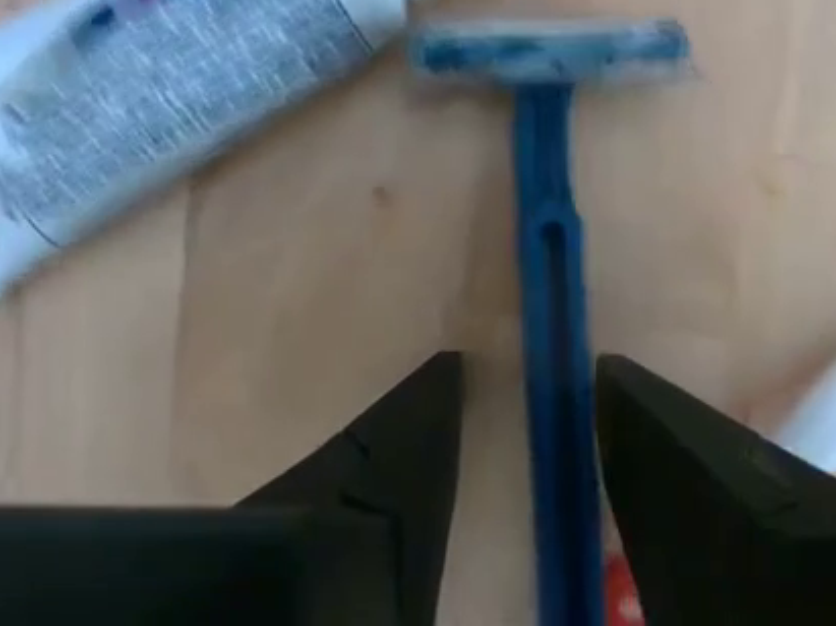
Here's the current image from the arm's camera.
Q1. Would a person facing the camera see the white toothpaste tube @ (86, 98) to the right of the handle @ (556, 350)?
1) yes
2) no
A1. 1

Q2. From which side should air be blown at the white toothpaste tube to move it toward the photo's middle, left or right?
1) left
2) right
A2. 1

Q3. Moving the handle which way, right or left, would make it more off-centre in the picture?
1) right
2) left
A3. 1

Q4. Scanning upward from the bottom edge of the image, which of the white toothpaste tube or the handle do you hit first?
1) the white toothpaste tube
2) the handle
A4. 2

